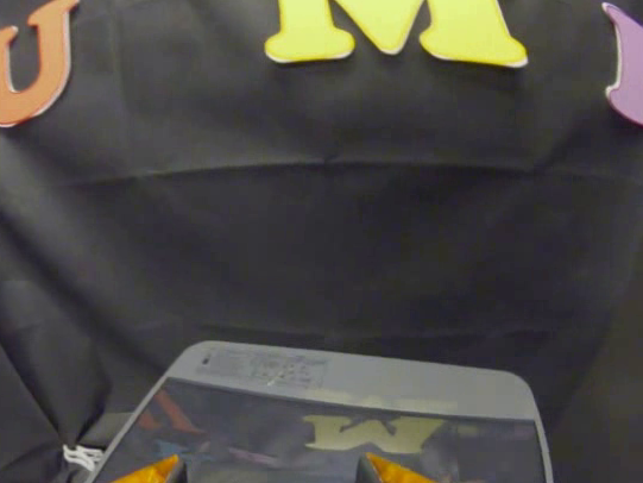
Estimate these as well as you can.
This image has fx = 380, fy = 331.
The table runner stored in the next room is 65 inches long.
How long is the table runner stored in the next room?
65 inches

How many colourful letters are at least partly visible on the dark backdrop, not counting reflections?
Three letters

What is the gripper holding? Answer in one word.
Nothing

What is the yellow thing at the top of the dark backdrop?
A letter M

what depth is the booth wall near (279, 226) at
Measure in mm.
599

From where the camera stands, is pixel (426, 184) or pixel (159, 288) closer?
pixel (426, 184)

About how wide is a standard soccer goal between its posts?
A standard soccer goal is about 7.32 metres wide between its posts.

